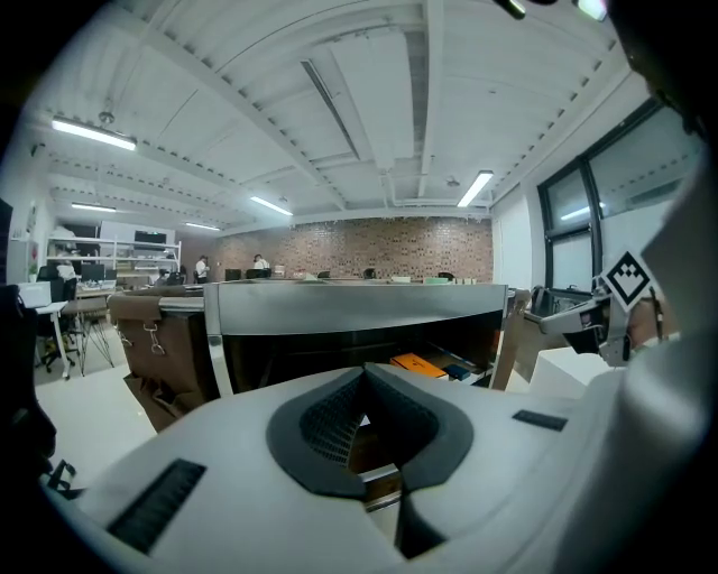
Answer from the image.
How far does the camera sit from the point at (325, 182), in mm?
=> about 2900 millimetres
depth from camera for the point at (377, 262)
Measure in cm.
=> about 389.0 centimetres
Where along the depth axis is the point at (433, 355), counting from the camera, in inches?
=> about 25.3 inches
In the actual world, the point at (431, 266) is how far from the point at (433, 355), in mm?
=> about 3360 millimetres
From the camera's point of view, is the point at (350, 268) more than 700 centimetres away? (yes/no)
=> no
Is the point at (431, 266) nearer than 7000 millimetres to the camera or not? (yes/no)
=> yes
